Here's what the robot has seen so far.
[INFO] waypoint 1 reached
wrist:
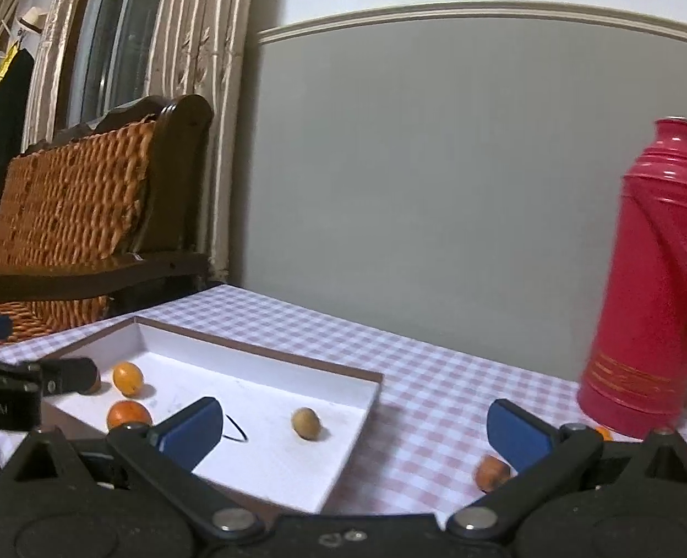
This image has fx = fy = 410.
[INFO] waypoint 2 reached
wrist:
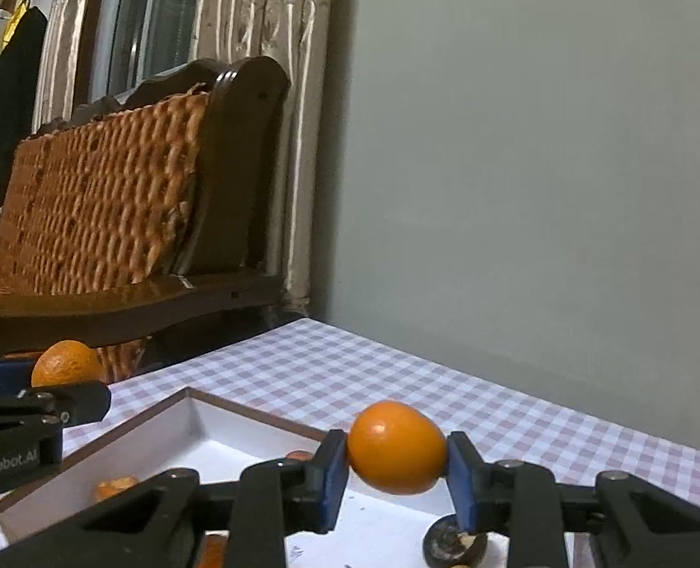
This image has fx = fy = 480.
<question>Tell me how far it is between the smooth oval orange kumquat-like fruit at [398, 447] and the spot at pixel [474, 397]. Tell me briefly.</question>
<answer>Somewhere around 417 mm.</answer>
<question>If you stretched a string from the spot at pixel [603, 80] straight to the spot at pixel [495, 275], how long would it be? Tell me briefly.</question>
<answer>roughly 279 mm</answer>
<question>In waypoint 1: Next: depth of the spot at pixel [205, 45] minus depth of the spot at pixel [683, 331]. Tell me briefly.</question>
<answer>455 mm more distance.</answer>
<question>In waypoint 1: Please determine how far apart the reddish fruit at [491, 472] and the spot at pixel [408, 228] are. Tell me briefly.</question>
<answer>About 441 mm, straight-line.</answer>
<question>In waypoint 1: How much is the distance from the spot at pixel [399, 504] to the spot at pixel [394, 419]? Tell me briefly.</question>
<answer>Roughly 128 mm in a straight line.</answer>
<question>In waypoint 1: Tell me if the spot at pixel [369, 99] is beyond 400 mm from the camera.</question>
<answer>yes</answer>
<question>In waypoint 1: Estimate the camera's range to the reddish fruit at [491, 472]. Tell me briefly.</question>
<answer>282 mm, roughly.</answer>
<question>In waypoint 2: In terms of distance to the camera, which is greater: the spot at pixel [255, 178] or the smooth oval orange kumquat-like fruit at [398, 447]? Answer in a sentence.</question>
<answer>My answer is the spot at pixel [255, 178].</answer>
